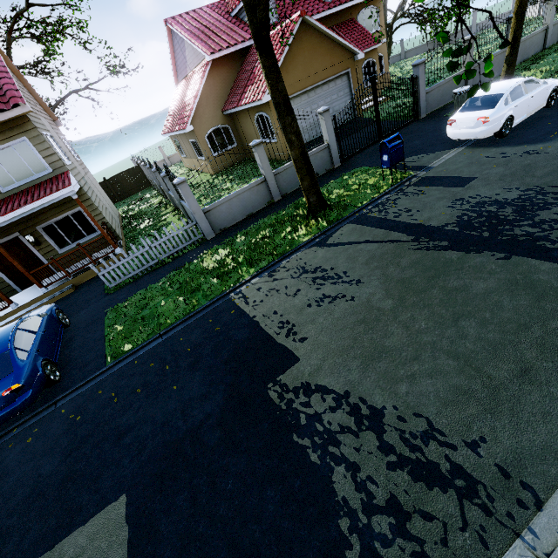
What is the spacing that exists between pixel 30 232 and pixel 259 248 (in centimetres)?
1060

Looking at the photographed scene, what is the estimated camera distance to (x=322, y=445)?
13.2ft

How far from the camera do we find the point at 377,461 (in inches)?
144

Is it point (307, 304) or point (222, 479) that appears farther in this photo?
point (307, 304)

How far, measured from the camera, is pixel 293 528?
134 inches

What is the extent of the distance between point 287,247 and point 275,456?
5.76m

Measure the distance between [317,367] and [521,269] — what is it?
423cm

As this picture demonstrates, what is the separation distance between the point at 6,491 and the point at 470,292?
9.46 m

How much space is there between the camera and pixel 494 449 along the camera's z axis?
11.0 feet

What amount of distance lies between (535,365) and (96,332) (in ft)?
33.8

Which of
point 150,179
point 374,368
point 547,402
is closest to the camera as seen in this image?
point 547,402

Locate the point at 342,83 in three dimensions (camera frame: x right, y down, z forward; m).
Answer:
(3.70, -11.46, 16.33)

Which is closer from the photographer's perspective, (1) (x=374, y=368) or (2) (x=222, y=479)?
(2) (x=222, y=479)

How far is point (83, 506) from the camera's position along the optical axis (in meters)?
4.51

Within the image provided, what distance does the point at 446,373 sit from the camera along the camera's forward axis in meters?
4.21

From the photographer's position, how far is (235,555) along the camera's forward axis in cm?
339

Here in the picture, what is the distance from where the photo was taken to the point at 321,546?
3.20 metres

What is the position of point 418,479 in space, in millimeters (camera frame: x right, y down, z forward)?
(1681, 2419, 3373)

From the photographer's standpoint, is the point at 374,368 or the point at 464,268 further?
the point at 464,268

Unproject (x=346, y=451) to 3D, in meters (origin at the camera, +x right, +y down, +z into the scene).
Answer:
(0.93, 2.38, 3.86)

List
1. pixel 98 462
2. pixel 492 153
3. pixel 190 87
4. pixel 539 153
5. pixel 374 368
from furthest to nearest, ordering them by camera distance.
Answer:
pixel 190 87 > pixel 492 153 > pixel 539 153 > pixel 98 462 > pixel 374 368

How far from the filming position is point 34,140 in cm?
1108

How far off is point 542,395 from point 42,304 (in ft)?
49.3
